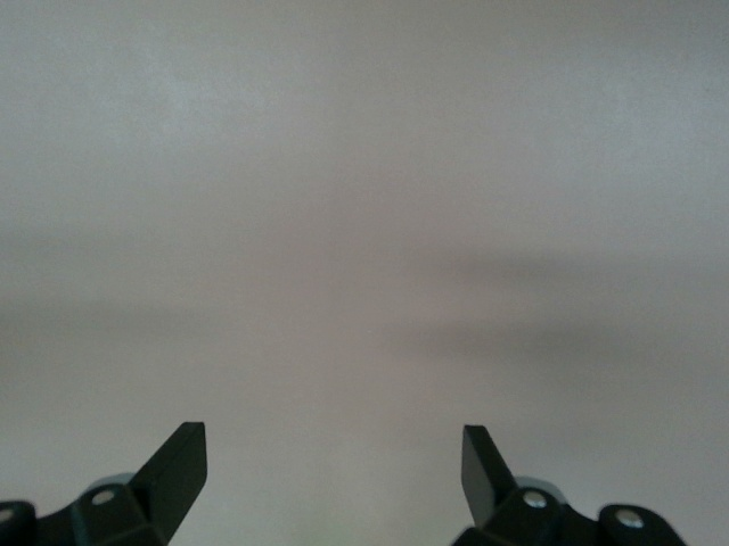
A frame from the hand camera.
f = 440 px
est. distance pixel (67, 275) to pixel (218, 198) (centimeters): 20.1
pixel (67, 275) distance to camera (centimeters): 50.1
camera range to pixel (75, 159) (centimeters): 46.9
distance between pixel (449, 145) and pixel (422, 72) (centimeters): 7.8
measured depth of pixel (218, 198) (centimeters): 48.0
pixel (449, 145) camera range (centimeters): 46.5
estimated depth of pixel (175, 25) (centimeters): 43.6
